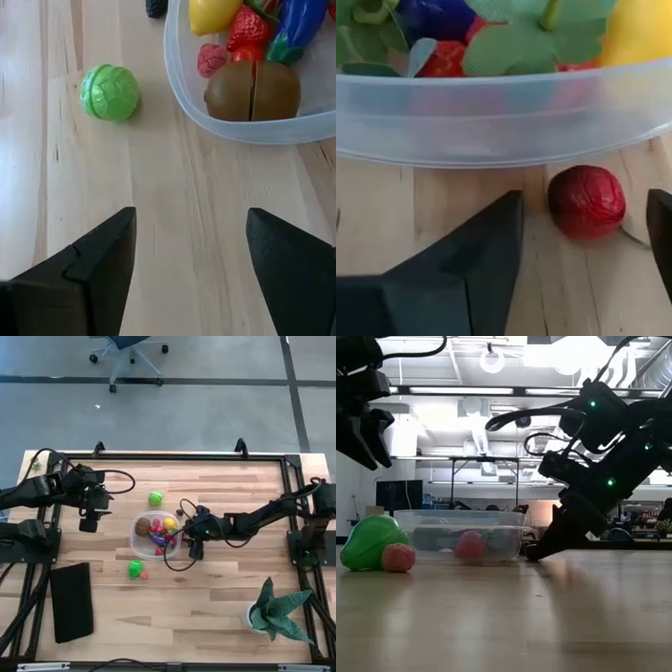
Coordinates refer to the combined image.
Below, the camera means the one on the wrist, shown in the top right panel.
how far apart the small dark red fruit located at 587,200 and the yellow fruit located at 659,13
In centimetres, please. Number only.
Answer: 5.5
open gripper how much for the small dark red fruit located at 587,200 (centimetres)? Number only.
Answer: 2.2
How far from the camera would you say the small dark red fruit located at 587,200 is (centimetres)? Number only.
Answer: 9.8
